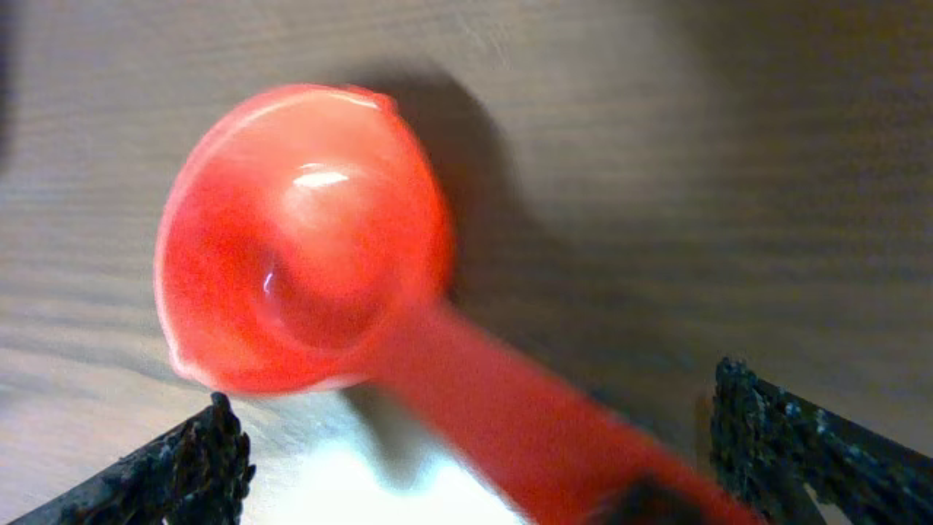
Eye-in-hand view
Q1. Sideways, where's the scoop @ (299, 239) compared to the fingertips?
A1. Left 4.3 centimetres

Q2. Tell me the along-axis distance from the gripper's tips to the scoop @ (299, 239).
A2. 4.3 centimetres

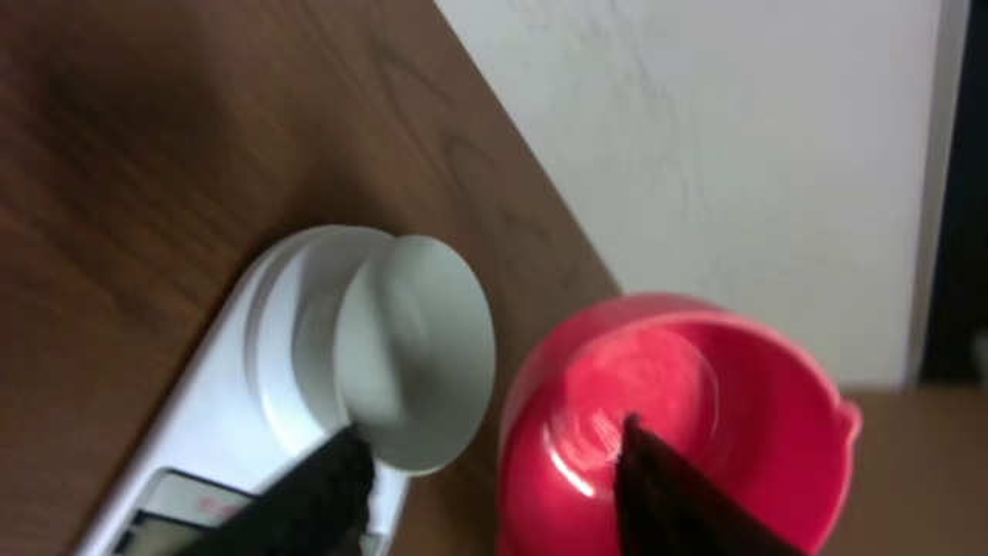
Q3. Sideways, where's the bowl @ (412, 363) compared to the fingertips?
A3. Left 5.2 centimetres

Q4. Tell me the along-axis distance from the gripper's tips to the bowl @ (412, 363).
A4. 18.7 centimetres

